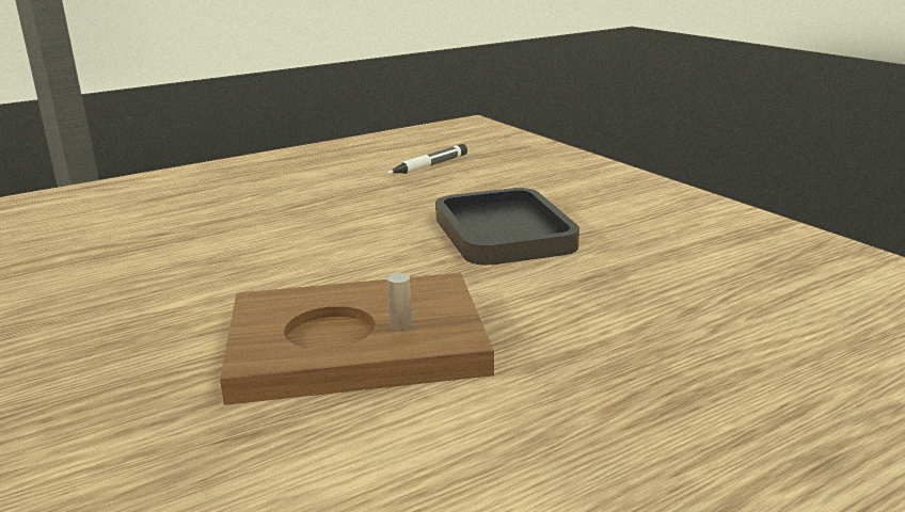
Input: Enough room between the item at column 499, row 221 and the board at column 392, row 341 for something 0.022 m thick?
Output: yes
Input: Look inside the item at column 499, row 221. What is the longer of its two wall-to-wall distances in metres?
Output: 0.095
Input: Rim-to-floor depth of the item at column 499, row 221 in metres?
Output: 0.008
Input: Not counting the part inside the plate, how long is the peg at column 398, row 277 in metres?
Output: 0.028
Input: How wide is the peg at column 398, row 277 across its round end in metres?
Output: 0.012
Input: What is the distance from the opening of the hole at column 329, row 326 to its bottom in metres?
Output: 0.006
